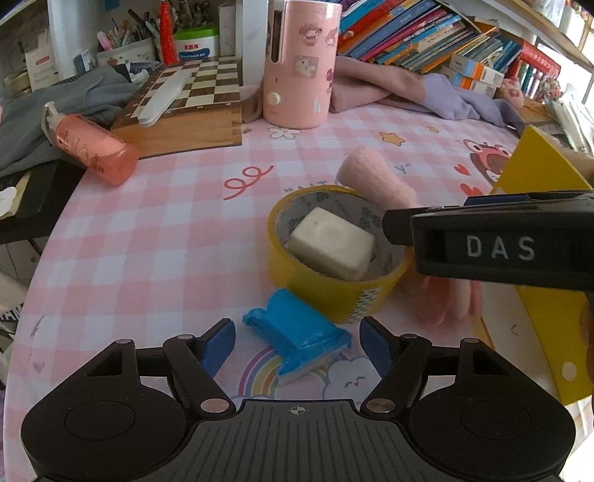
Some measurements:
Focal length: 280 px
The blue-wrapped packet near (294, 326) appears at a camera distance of 14.3 cm.
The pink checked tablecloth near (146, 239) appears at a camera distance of 20.1 cm.
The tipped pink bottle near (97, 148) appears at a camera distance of 21.1 cm.
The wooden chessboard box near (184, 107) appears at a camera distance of 25.9 cm.
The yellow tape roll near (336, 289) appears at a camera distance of 14.3 cm.
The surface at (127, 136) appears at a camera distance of 24.2 cm.
